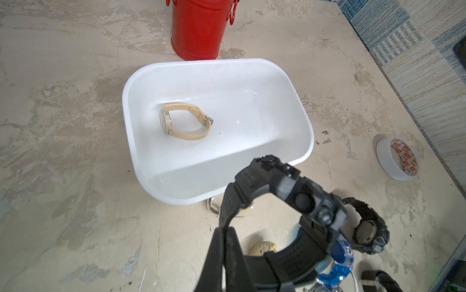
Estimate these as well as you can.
Knock the beige watch at [203, 118] into the black watch at [371, 236]: which way does the black watch at [371, 236] go on camera, right or left? Answer: right
If the beige watch at [203, 118]'s image x-coordinate (increasing rightward) were mistakenly reported using the black watch at [371, 236]'s, would the value be too small or too large? Answer: too large
